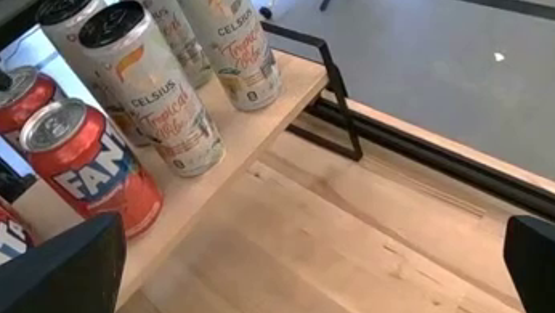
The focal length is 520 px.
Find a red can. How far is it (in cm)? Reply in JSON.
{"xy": [82, 158], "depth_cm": 37.4}
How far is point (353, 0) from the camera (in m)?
2.358
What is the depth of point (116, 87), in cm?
39.7
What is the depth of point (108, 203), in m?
0.406
